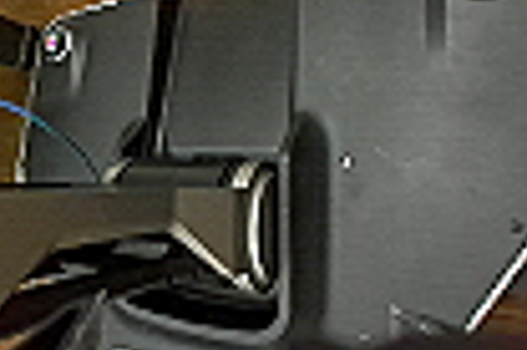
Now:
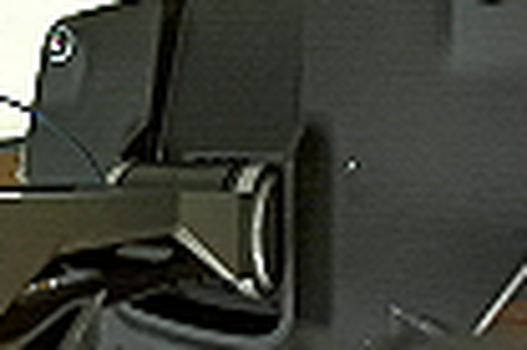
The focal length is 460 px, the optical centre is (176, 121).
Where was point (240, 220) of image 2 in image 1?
[236, 216]
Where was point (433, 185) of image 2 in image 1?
[427, 180]
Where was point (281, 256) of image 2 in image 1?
[276, 251]
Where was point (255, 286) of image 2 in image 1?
[251, 280]
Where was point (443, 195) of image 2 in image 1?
[437, 190]
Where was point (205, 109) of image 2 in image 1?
[201, 107]
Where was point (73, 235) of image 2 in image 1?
[68, 231]
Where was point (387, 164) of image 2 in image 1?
[382, 160]
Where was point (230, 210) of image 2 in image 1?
[226, 206]
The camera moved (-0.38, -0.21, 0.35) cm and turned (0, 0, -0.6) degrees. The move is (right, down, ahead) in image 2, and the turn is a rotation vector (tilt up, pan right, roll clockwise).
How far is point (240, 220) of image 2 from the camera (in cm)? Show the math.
In image 1: (236, 216)
Lens distortion: small
With the camera's turn undone = (236, 216) rotated by (0, 0, 0.6) degrees = (235, 217)
Disparity in x = 235 − 240 = -5 px, too small to triangulate
Estimated depth ≈ 39.1 cm
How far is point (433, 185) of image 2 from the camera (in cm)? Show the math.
In image 1: (427, 180)
Lens distortion: small
With the camera's turn undone = (427, 180) rotated by (0, 0, 0.6) degrees = (426, 183)
Disparity in x = 426 − 433 = -7 px, too small to triangulate
Estimated depth ≈ 40.8 cm
